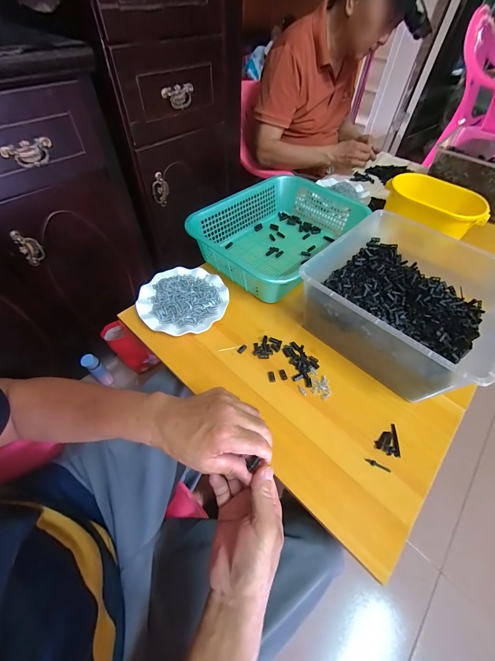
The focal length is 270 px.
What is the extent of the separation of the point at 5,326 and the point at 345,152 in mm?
1116

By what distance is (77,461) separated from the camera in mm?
444

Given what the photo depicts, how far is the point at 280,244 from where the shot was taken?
714 mm

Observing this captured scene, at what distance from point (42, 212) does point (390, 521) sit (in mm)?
865

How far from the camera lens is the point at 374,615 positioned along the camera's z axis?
1458 millimetres

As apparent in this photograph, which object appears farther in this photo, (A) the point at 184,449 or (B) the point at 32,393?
(B) the point at 32,393

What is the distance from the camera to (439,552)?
74.6 cm

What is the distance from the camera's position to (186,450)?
27.8 centimetres

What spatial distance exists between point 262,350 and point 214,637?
0.364 meters

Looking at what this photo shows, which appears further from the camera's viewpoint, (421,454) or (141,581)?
(421,454)

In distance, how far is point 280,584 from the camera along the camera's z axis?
1.205 feet

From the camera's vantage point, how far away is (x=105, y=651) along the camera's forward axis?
0.286 metres

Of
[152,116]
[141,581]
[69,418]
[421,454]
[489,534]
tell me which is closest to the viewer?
[69,418]

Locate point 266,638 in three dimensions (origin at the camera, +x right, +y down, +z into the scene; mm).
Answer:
(24, 393, 343)

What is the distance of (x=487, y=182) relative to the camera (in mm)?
844

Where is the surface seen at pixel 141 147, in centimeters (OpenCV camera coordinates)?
(-25.6, -44.4, 65.3)

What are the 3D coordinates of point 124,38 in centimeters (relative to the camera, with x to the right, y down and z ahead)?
(-23.9, -56.8, 52.3)

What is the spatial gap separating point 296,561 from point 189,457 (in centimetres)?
25.2

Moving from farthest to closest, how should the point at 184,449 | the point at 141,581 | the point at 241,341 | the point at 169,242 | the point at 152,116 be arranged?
1. the point at 169,242
2. the point at 152,116
3. the point at 241,341
4. the point at 141,581
5. the point at 184,449

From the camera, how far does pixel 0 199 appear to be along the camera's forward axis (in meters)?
0.544

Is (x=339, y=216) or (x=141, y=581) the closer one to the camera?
(x=141, y=581)

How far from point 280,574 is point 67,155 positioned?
0.856 metres

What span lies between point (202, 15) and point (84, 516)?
1.002 meters
